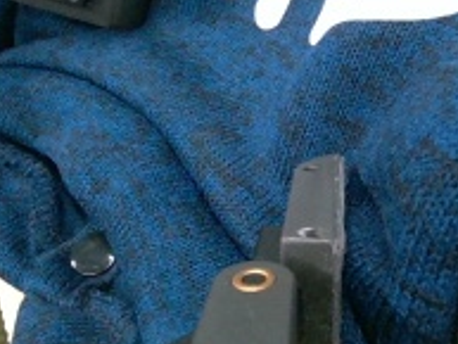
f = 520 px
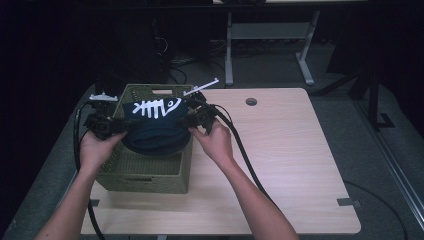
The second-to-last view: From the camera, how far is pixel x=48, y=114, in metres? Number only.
0.15

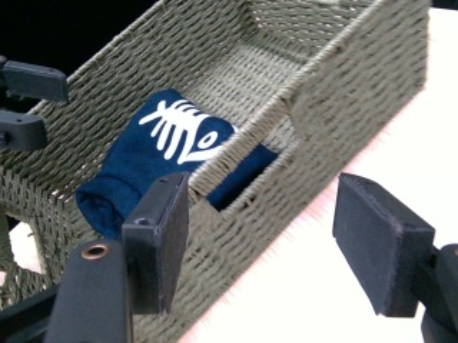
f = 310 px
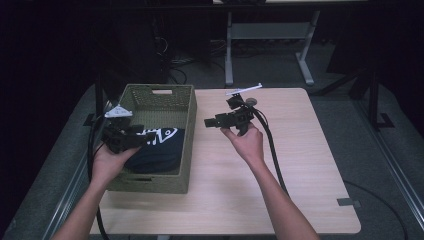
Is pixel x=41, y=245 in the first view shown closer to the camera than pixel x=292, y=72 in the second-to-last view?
Yep

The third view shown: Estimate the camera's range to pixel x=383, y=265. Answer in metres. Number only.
0.07

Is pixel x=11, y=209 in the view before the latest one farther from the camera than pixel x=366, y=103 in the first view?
Yep

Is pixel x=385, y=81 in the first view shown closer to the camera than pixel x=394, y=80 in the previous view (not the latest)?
Yep

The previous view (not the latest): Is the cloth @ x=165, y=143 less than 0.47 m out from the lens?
Yep

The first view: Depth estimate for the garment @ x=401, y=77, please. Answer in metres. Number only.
0.08

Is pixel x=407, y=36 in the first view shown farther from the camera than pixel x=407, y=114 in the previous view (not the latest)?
Nope

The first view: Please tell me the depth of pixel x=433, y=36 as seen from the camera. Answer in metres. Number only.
0.08

